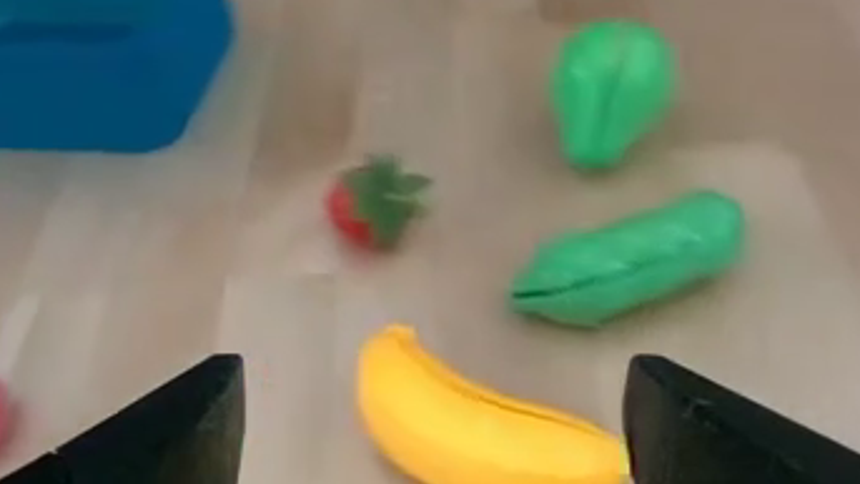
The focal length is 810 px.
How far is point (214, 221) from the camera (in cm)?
35.7
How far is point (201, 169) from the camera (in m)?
0.38
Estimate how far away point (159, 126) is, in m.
0.39
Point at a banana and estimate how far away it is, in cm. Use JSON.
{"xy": [505, 455], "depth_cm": 23.4}
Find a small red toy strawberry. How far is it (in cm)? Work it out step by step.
Location: (372, 201)
Edges: (346, 238), (401, 167)
Apparent size = sqrt((401 - 346)^2 + (238 - 167)^2) = 90 px
True size ≈ 3.6 cm
Distance from the camera = focal length * true size / apparent size = 810 * 3.6 / 90 = 32.4 cm
